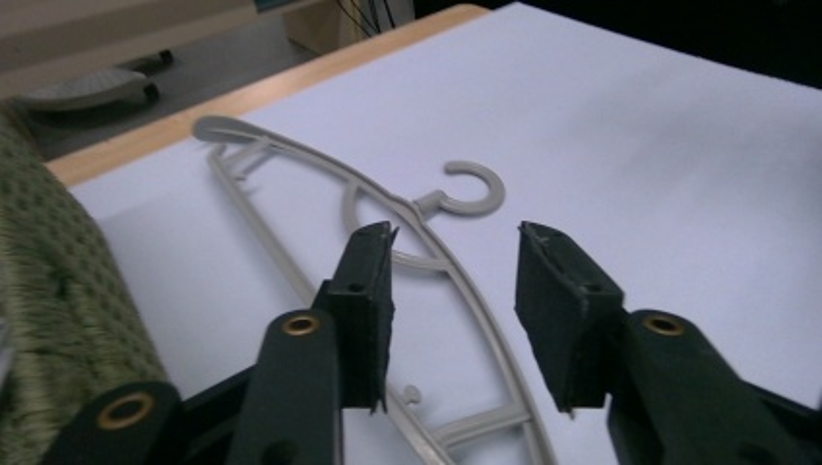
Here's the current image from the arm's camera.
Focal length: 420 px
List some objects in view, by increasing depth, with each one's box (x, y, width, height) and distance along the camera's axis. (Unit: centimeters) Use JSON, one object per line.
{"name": "green woven basket", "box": [0, 114, 165, 351], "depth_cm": 17.1}
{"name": "gray plastic clothes hanger", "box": [194, 116, 362, 349], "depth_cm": 38.6}

